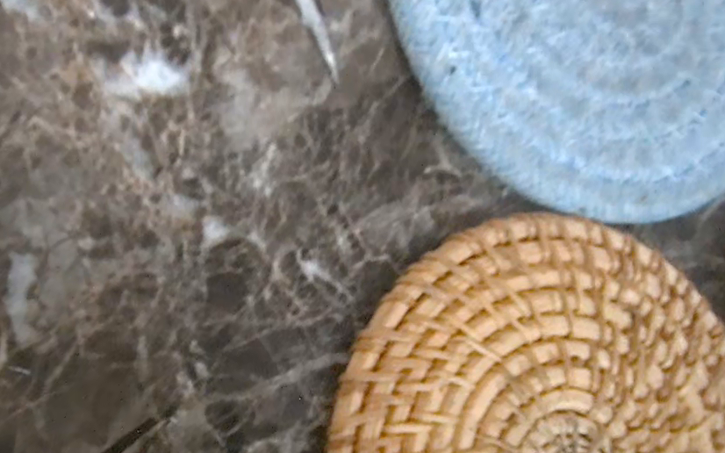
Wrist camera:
The distance from the camera to the point at (434, 26) comes out to 137 mm.
Along the camera's viewing axis, the point at (473, 82) is 138 mm out.
Judging by eye, the point at (82, 246) is 105 mm from the camera.
The estimated distance from the point at (635, 363) to the point at (82, 246) is 120 mm.
In this image, the depth of the point at (223, 167) is roughly 119 mm.
Along the camera's viewing axis, the point at (494, 116) is 138 mm out.
As the crow flies, the point at (223, 167) to the point at (473, 82) is 56 mm.
The camera is separated from the point at (86, 97) by 112 mm.
